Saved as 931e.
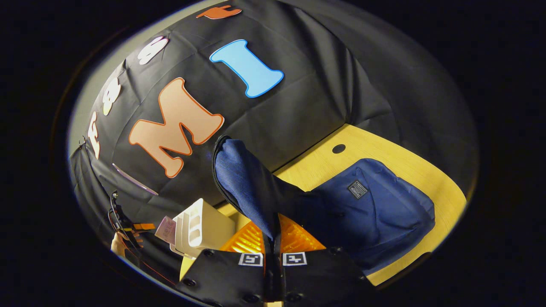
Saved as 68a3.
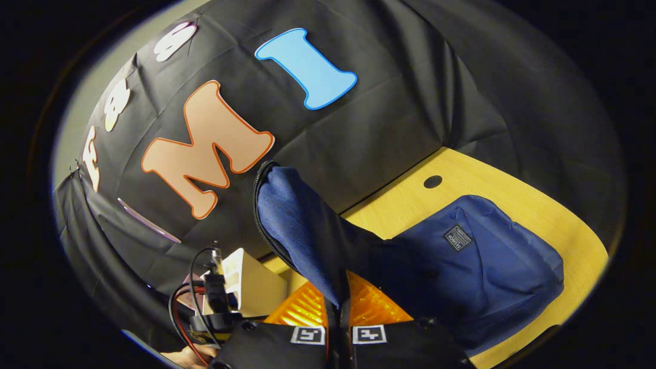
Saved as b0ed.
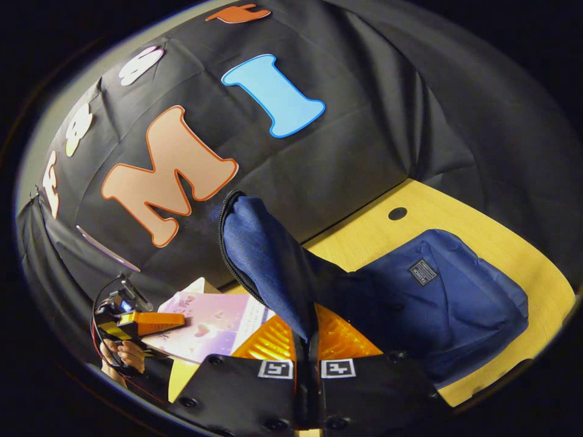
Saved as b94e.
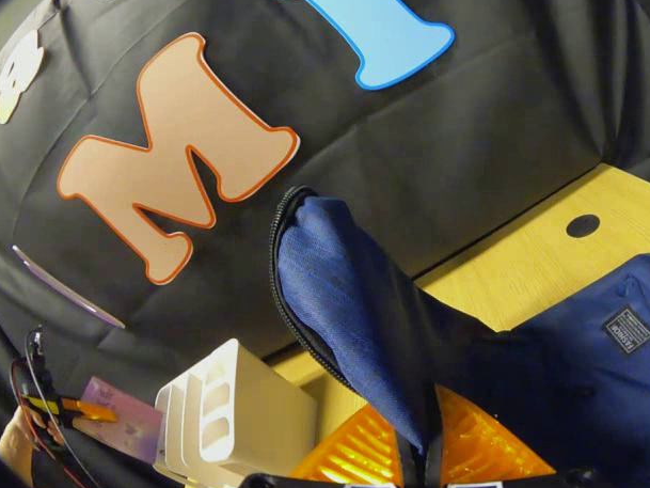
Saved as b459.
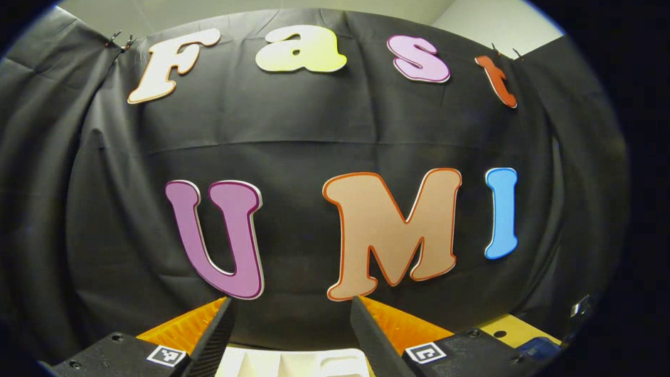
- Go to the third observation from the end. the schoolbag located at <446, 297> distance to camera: 19.0 centimeters
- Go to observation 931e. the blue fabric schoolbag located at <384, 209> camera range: 19.1 centimeters
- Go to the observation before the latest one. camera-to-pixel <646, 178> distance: 41.6 centimeters
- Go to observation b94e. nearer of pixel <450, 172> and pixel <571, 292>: pixel <571, 292>
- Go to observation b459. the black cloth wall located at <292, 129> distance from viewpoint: 52.9 centimeters
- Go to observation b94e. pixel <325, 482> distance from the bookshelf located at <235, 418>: 37.3 centimeters
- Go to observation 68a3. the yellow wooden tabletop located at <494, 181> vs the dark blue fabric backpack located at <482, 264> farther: the yellow wooden tabletop
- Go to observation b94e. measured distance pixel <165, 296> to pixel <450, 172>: 56.8 centimeters
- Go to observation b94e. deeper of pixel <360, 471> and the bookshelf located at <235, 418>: the bookshelf located at <235, 418>
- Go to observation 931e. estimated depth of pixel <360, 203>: 23.8 centimeters
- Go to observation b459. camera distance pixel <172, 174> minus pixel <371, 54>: -9.8 centimeters
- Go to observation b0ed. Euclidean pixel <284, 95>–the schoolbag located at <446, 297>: 55.9 centimeters
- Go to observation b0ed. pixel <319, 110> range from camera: 41.2 centimeters
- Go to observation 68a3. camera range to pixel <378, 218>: 50.8 centimeters
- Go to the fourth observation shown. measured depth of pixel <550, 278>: 38.5 centimeters
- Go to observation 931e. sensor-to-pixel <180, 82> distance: 32.3 centimeters
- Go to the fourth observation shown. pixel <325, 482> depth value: 6.7 centimeters
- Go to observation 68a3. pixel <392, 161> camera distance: 55.2 centimeters
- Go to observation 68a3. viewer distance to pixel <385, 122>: 48.9 centimeters
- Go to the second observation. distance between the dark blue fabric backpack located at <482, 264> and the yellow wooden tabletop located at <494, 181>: 25.5 centimeters
